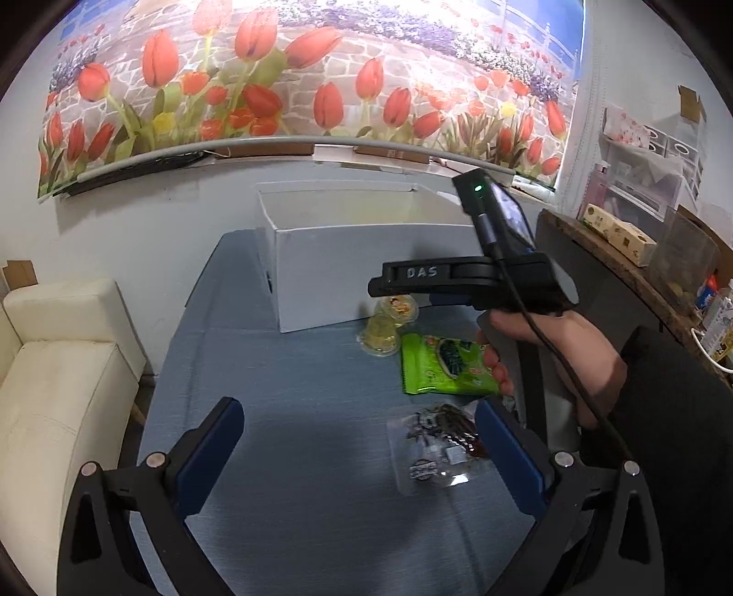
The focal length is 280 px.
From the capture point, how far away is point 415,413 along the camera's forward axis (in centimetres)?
23.5

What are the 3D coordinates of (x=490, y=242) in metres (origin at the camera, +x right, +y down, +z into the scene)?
(0.086, -0.050, 0.169)

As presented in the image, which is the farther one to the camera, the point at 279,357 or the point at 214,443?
the point at 279,357

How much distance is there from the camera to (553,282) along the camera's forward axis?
131mm

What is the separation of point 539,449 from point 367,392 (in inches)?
7.68

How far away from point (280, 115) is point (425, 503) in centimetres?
61.4

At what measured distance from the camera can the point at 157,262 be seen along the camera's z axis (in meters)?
0.559

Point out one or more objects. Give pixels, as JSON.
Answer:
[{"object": "clear snack pouch", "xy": [435, 444]}]

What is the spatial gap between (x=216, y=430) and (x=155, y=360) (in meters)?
0.927

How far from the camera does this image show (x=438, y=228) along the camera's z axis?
295 mm

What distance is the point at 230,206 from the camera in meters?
0.533

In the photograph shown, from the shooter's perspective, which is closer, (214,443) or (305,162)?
(214,443)

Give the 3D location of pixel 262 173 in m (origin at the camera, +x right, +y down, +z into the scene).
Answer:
(-0.207, -0.301, 0.508)

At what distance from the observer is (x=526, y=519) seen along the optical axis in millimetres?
159

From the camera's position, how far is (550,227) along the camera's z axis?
71.9 cm

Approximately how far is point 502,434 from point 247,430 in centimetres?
19.6

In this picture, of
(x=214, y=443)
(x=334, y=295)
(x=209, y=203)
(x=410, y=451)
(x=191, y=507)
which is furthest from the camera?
(x=209, y=203)

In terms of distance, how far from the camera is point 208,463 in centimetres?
7.2
